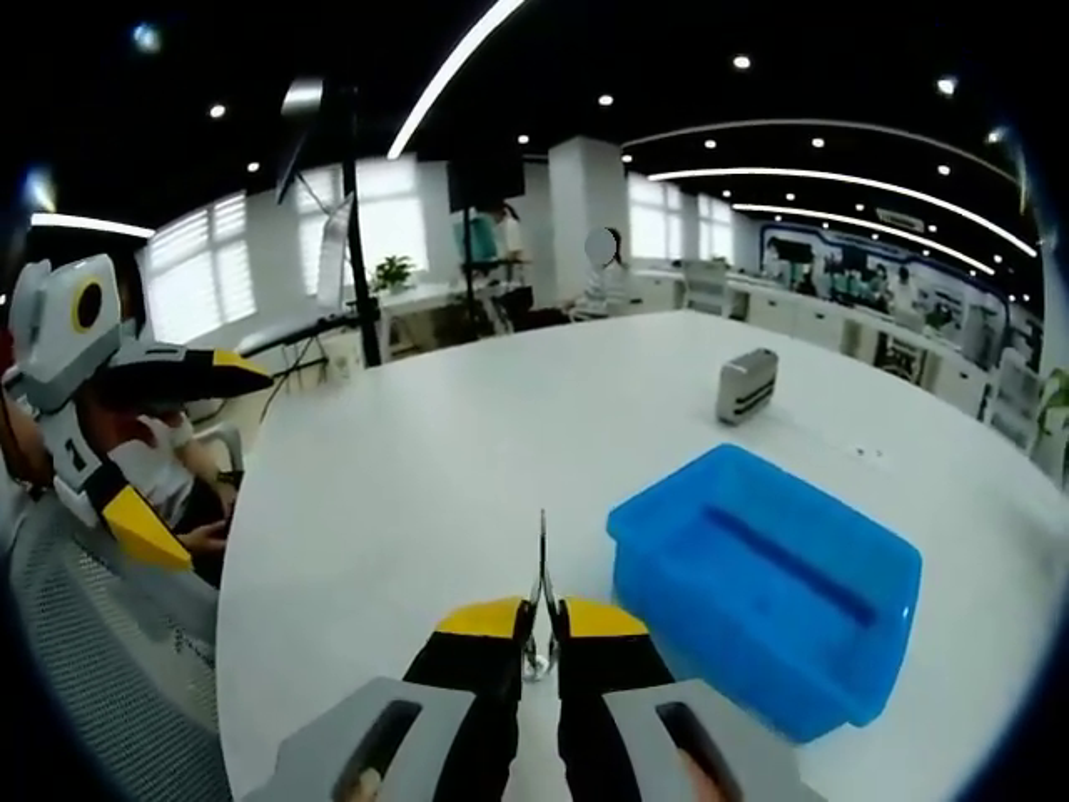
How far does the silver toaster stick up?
69 millimetres
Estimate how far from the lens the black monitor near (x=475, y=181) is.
1501 millimetres
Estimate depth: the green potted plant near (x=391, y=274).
2634 millimetres
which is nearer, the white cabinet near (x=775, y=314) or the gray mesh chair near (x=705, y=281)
the white cabinet
